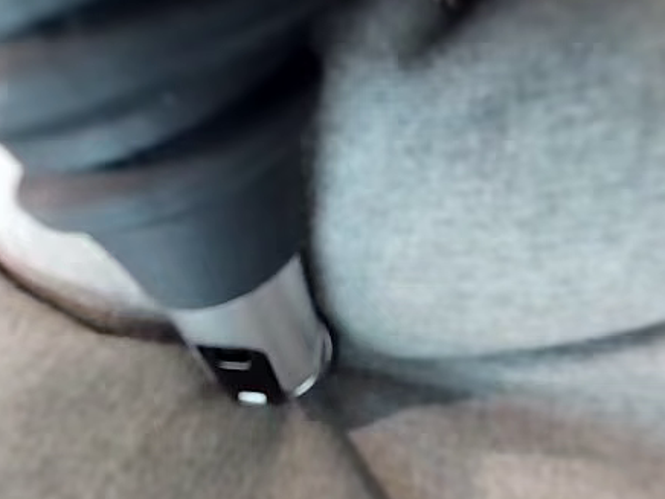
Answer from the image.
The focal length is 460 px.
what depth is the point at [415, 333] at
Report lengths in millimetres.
~80 mm.
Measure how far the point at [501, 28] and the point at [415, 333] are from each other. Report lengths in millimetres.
~48 mm.
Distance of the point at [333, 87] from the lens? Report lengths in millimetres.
~65 mm.
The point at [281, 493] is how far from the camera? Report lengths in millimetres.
~82 mm.
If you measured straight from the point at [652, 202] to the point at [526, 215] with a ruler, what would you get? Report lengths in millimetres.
~15 mm.
